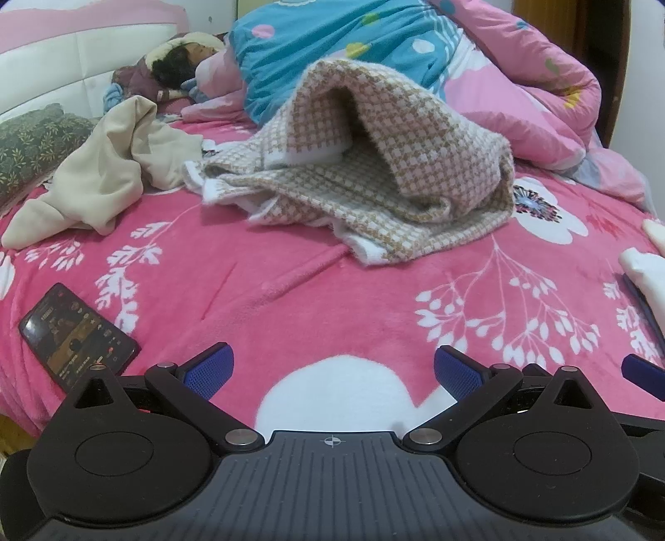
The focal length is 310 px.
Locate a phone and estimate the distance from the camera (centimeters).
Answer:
(77,335), 19.4 centimeters

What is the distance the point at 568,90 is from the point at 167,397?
3.361 ft

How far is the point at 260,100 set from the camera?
610mm

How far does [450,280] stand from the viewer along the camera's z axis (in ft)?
0.956

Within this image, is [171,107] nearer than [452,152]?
No

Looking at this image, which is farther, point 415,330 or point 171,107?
point 171,107

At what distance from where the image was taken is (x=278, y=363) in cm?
20.9

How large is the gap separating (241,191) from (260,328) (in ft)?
0.576

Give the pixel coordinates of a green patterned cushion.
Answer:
[33, 142]

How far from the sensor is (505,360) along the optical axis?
214 millimetres

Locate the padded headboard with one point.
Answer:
(54, 63)

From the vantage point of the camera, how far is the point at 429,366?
0.696ft

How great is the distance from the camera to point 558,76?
1.824ft

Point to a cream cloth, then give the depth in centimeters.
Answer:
(104, 179), 31.9 centimeters

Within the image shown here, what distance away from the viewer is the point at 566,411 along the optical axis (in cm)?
6.1

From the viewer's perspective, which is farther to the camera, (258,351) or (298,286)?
(298,286)

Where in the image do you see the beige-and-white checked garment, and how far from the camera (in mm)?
[374,183], 338 mm

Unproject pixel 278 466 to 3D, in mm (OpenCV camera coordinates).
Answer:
(-11, 39, 54)

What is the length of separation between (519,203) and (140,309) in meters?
0.550

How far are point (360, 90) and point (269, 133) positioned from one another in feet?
0.553

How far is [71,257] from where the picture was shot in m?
0.273

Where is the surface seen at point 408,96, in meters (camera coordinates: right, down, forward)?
(0.068, -0.164, 0.245)
